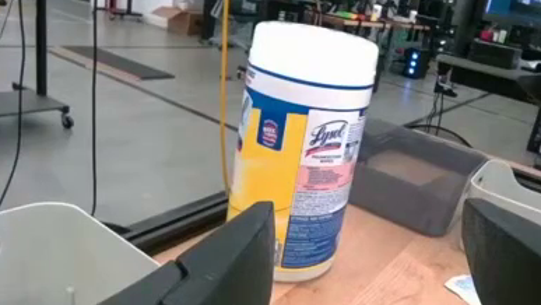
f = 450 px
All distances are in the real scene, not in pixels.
Question: Can you measure the spot at pixel x=175, y=84 to the spot at pixel x=186, y=164? Tell me briefly.
Answer: I'd say 5.6 feet.

Question: Find the difference in distance from the camera, the spot at pixel x=175, y=84 versus the spot at pixel x=65, y=185. Tell me briefly.
Answer: The spot at pixel x=175, y=84 is 6.2 feet farther back.

Question: The spot at pixel x=186, y=164 is how far from the camera? Tell me briefly.
Answer: About 8.4 feet from the camera.

Question: Measure the spot at pixel x=278, y=93 to the spot at pixel x=294, y=200, straight line. Tell me briefly.
Answer: ~0.3 feet

Question: Report the point-to-point distance between the spot at pixel x=65, y=185 and the spot at pixel x=298, y=10. Tell me briefly.
Answer: Somewhere around 10.3 feet.

Question: Say which is more distant from the camera: the spot at pixel x=278, y=93 or the spot at pixel x=298, y=10. Tell me briefly.
Answer: Probably the spot at pixel x=298, y=10.

